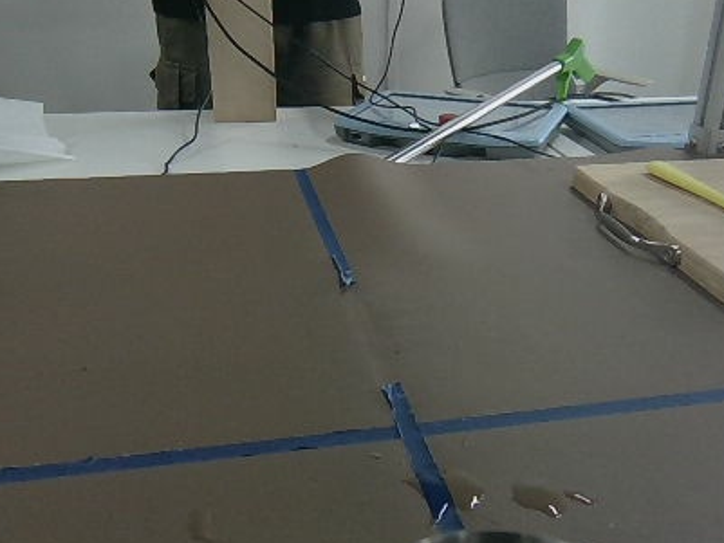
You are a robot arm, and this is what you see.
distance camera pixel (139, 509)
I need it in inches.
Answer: Pixel (139, 509) sits about 12.5 in away.
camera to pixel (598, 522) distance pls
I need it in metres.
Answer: About 0.308 m.
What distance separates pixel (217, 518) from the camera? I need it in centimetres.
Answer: Looks like 31.3 cm.
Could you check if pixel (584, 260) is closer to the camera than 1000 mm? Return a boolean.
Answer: True
